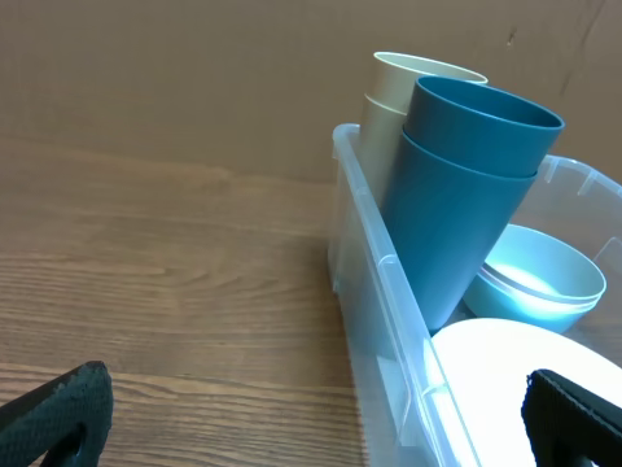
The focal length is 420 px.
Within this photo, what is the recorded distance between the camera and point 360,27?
0.510m

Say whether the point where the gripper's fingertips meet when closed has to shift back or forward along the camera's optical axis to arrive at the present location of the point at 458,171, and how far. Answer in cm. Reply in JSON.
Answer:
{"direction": "forward", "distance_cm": 14.4}

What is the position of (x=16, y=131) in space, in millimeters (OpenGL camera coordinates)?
(-397, 137, -572)

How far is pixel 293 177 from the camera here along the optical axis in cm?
61.5

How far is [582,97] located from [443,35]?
221 millimetres

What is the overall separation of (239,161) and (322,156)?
4.64 inches

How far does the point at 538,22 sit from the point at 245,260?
0.462 metres

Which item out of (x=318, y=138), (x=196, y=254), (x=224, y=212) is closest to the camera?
(x=196, y=254)

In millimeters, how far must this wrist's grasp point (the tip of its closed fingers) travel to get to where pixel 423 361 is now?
73

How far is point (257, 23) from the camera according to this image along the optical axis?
50.5cm

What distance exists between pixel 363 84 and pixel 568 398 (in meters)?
0.520

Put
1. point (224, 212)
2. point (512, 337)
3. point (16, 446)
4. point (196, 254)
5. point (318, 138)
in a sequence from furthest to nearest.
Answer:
point (318, 138), point (224, 212), point (196, 254), point (512, 337), point (16, 446)

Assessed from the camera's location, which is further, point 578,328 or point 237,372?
point 578,328

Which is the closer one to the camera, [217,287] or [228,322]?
[228,322]

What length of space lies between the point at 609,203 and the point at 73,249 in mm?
510

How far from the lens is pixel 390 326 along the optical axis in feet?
0.587

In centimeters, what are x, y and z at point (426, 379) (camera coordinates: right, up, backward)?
(4.1, -5.2, -14.8)

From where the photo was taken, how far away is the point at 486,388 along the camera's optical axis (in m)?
0.296

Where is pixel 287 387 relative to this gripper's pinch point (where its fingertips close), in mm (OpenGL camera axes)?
(-18, -75, -203)

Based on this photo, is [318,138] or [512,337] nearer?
[512,337]

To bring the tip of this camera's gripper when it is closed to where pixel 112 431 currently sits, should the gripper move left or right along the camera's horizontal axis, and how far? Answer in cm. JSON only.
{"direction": "left", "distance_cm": 12.0}

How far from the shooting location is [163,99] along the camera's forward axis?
0.552 meters

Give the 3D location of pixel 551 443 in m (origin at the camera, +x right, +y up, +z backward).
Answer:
(0.049, -0.043, -0.083)

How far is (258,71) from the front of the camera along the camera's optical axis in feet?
1.757

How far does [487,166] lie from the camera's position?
9.15 inches

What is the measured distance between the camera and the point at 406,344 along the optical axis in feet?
0.539

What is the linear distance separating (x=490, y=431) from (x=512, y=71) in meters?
0.463
